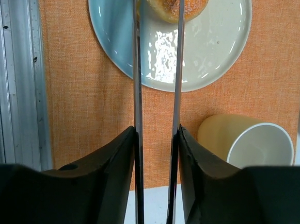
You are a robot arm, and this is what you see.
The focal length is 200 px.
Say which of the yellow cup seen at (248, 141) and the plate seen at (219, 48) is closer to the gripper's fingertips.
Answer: It's the yellow cup that's closer.
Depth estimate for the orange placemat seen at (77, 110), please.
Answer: Roughly 248 mm from the viewpoint.
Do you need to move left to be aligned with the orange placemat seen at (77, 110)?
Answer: Yes
